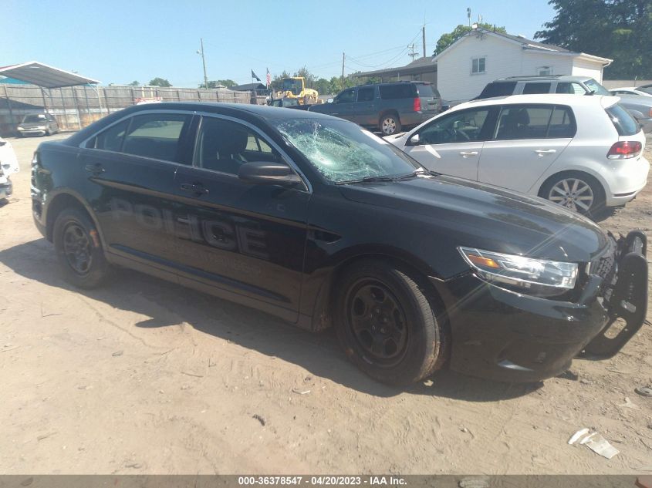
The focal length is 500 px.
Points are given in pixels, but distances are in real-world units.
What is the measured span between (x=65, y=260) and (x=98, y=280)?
0.49 meters

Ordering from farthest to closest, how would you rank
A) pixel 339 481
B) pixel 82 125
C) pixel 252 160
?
pixel 82 125
pixel 252 160
pixel 339 481

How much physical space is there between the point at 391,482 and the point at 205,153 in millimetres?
2716

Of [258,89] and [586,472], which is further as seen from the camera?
[258,89]

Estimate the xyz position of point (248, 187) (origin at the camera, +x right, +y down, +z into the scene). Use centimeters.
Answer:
(-55, -40, 355)

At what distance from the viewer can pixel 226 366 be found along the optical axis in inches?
135

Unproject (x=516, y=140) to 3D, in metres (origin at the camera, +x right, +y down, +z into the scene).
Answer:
(2.55, -1.38, 6.68)

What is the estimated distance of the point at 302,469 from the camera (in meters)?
2.48

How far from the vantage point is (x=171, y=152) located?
412 centimetres

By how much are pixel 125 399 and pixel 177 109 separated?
2416 mm

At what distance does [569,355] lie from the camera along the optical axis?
2.82 meters

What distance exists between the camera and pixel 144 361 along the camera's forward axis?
3486 mm

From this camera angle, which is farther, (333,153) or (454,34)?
(454,34)

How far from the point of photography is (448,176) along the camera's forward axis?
14.1 ft

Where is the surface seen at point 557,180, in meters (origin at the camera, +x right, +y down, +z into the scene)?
(2.99, -0.82, 6.45)

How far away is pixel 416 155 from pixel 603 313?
4.81 metres

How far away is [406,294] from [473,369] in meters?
0.57

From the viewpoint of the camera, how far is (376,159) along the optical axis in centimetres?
402

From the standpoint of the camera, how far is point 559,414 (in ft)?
9.46

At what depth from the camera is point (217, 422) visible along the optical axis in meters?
2.84

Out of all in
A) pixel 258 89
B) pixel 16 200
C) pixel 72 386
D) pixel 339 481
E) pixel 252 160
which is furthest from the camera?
pixel 258 89

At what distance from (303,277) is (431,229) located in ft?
2.99
